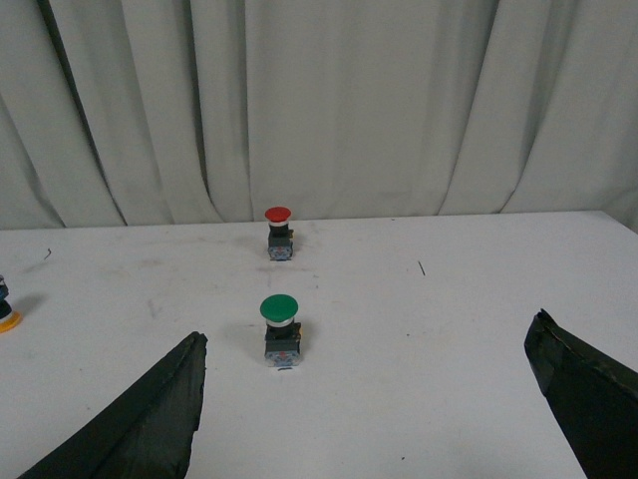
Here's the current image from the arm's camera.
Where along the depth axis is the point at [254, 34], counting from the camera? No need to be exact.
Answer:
52 cm
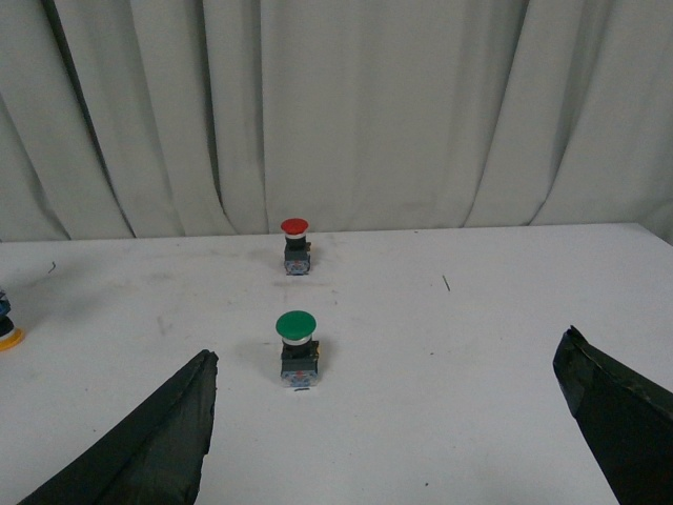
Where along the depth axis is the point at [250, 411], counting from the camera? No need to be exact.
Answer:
41 cm
